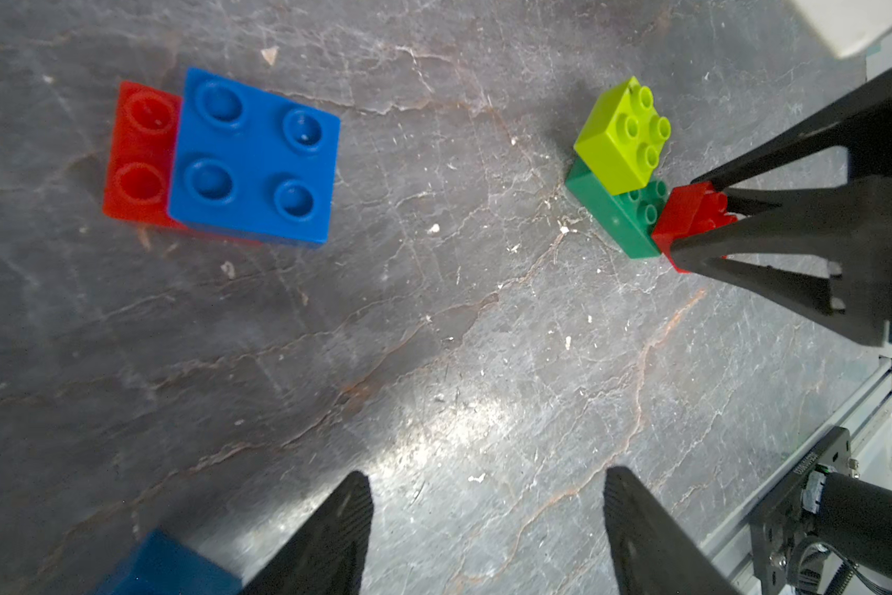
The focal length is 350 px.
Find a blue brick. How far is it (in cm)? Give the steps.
Location: (254, 156)
Opposite edges: (245, 237), (265, 91)
Size in the image = sqrt((265 - 245)^2 + (237 - 91)^2) = 147 px
Actual size: about 3.3 cm
Distance from the camera = focal length * actual size / size in the image = 350 * 3.3 / 147 = 7.9 cm
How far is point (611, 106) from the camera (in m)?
0.155
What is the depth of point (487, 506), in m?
0.159
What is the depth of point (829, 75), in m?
0.373
